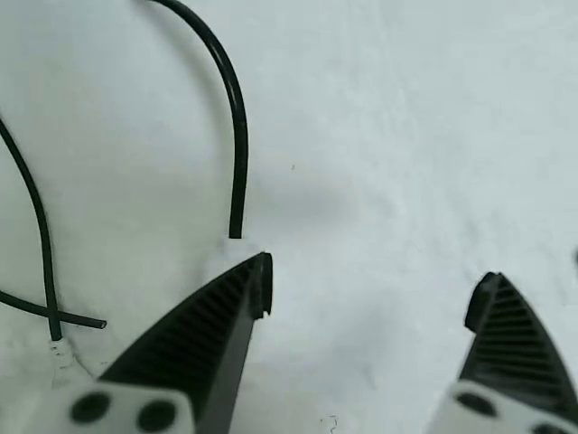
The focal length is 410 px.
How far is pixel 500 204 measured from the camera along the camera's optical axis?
16.9 centimetres

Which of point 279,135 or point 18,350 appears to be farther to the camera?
point 18,350

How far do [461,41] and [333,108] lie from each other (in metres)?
0.053

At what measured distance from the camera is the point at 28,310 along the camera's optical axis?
21.1cm

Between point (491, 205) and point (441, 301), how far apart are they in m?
0.049

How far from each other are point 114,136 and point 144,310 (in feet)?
0.284

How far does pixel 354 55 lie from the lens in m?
0.160

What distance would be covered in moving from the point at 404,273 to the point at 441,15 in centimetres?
10.6

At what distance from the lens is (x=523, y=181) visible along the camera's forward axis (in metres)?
0.165

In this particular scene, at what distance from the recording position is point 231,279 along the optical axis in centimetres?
11.6

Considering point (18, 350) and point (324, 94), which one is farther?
point (18, 350)

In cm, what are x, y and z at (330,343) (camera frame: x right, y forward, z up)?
(2.3, 19.9, -6.4)

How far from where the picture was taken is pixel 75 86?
174 mm

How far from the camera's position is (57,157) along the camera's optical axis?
0.186m

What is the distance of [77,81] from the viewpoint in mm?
174

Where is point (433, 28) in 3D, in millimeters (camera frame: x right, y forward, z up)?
(56, 153, 68)
